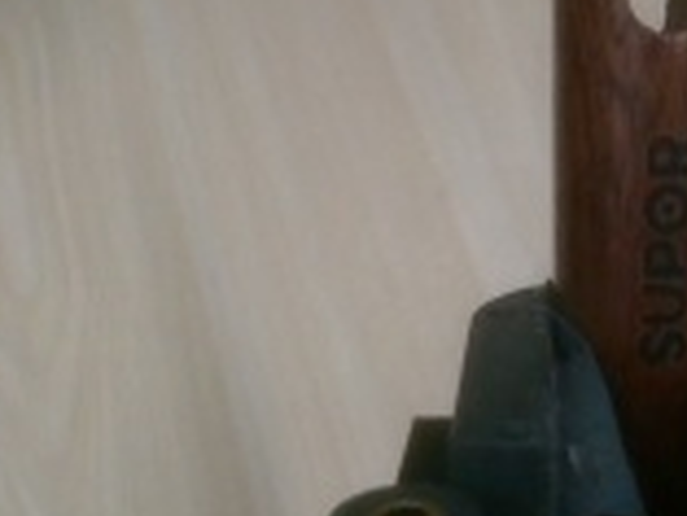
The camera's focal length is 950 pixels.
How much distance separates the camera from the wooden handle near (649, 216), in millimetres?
Looks like 84 millimetres.

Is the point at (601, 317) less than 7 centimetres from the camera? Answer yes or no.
no

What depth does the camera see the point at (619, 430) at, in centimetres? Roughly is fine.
It's 9 centimetres away.

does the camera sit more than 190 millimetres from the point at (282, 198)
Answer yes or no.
yes

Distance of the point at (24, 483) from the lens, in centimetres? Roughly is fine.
It's roughly 28 centimetres from the lens.

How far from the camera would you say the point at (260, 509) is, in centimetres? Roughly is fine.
Estimated at 27 centimetres.

